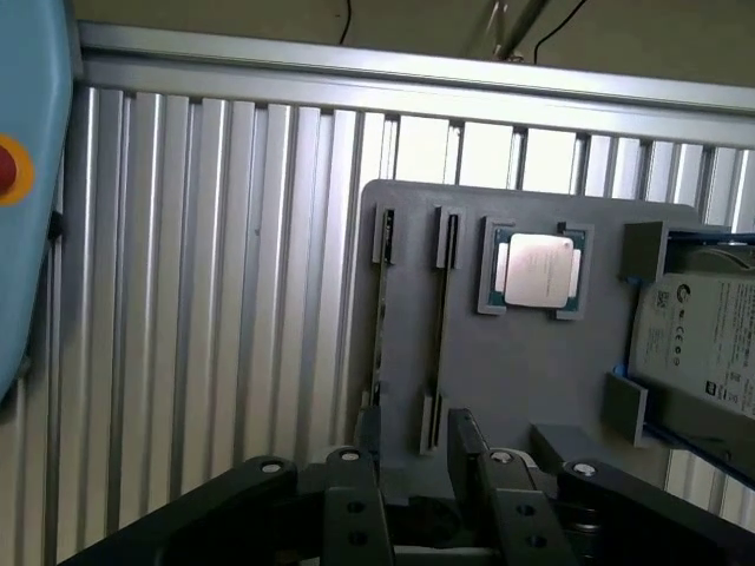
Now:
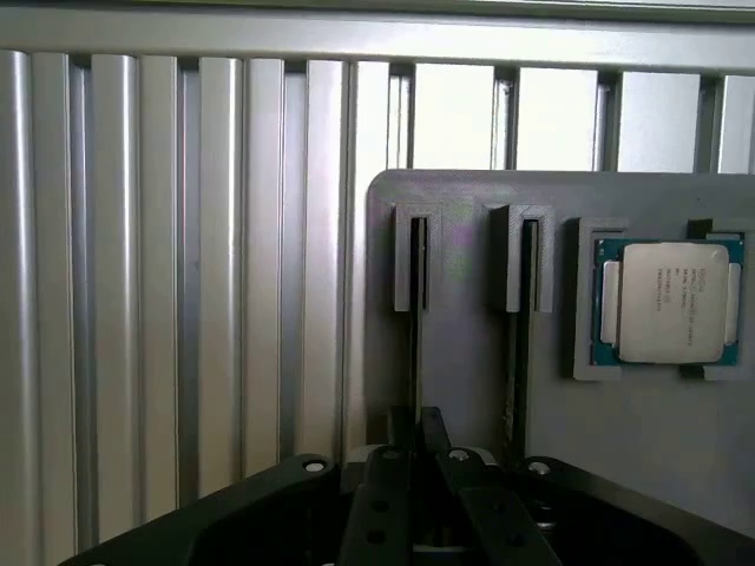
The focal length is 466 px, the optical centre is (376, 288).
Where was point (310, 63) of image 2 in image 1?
[336, 111]
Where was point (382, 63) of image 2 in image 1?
[380, 114]
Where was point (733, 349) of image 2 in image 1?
[573, 301]
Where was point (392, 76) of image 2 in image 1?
[384, 121]
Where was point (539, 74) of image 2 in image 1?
[477, 126]
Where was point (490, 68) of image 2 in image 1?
[446, 121]
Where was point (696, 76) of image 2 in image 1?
[573, 133]
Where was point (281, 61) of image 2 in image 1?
[318, 109]
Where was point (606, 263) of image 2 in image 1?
[500, 244]
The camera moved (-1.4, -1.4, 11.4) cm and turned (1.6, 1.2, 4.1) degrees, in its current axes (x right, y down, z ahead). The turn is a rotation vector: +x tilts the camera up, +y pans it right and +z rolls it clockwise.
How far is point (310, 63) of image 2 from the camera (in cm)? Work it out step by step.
Match in image 1: (336, 111)
Lens distortion: small
Corrected for the turn = (336, 111) rotated by (-1.6, -1.2, -4.1) degrees = (315, 129)
Disparity in y = 129 - 63 = 66 px
Pixels from centre = 129 - 288 = -159 px
Depth = (focal length * move down - pixels from centre * move ahead) / disparity = (466 * (-1.4) - (-159) * 11.4) / 66 = (-652.4 - (-1812.6)) / 66 = 1160.2 / 66 = 17.6 cm
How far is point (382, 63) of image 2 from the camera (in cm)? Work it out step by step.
Match in image 1: (380, 114)
Lens distortion: small
Corrected for the turn = (380, 114) rotated by (-1.6, -1.2, -4.1) degrees = (358, 129)
Disparity in y = 129 - 63 = 66 px
Pixels from centre = 129 - 288 = -159 px
Depth = (focal length * move down - pixels from centre * move ahead) / disparity = (466 * (-1.4) - (-159) * 11.4) / 66 = (-652.4 - (-1812.6)) / 66 = 1160.2 / 66 = 17.6 cm
